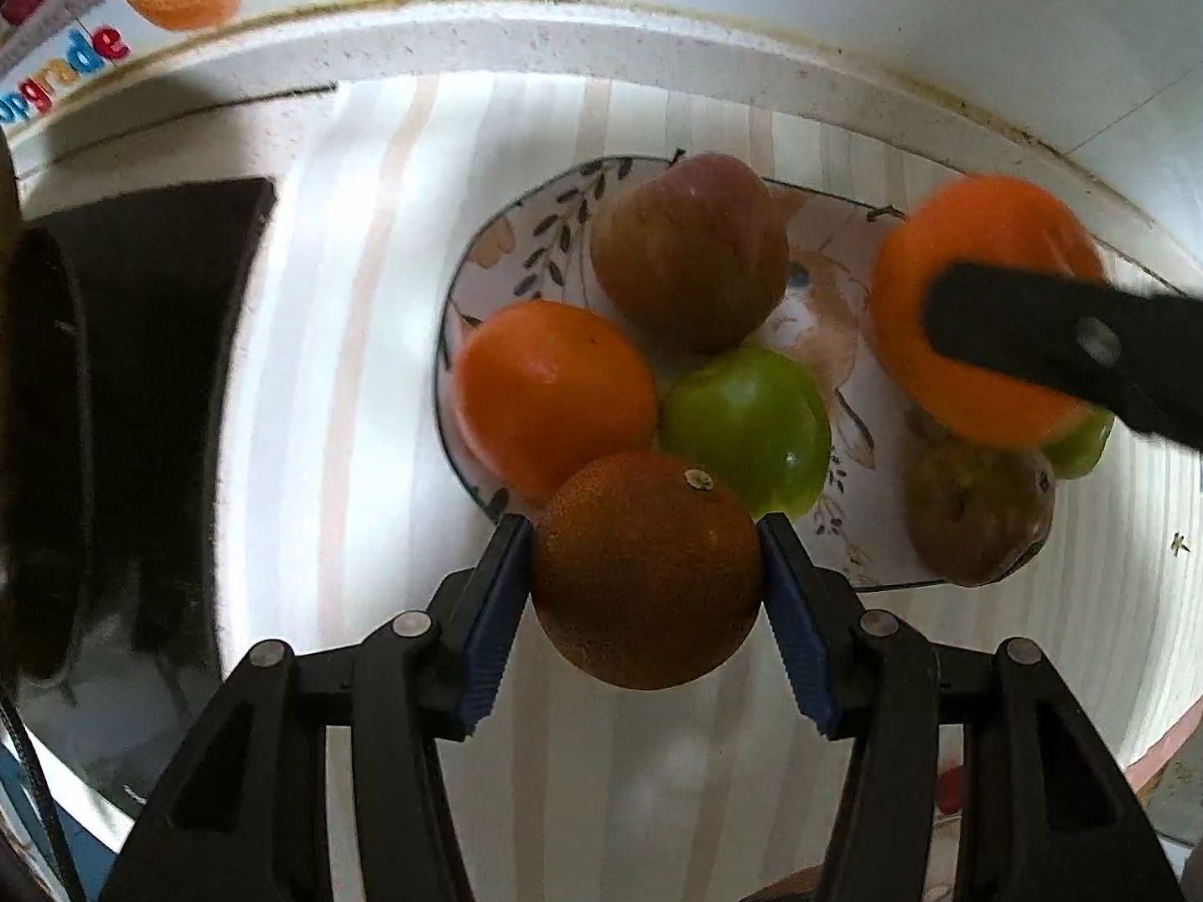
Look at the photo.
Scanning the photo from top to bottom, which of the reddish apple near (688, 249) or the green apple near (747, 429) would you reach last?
the green apple
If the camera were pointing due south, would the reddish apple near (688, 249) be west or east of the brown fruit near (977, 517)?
east
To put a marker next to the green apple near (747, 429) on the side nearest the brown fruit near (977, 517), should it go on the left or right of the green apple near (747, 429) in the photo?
right
